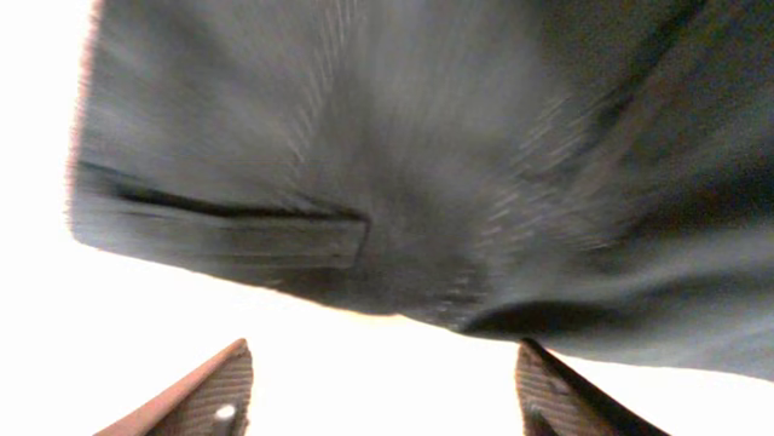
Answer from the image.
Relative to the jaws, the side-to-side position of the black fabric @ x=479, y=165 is 0.024 m right.
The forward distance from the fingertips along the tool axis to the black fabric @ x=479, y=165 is 0.025 m.
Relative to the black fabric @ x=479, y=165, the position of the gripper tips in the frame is lower.
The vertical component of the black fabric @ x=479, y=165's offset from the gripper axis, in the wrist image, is 0.040 m up.
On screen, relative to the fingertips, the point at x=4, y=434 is lower.
